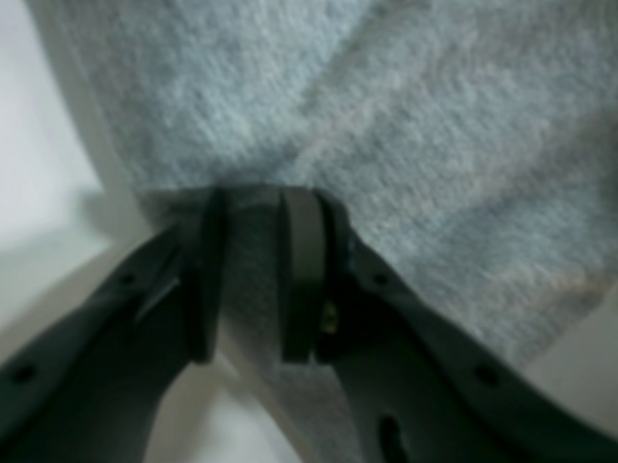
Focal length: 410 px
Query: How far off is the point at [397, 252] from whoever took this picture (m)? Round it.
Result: 0.11 metres
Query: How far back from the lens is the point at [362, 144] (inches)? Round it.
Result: 4 inches
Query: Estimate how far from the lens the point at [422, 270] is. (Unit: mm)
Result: 116 millimetres
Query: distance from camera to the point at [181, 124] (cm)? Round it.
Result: 9 centimetres
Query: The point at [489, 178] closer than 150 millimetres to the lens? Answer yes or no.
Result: yes
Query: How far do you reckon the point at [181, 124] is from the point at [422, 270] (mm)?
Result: 74 millimetres
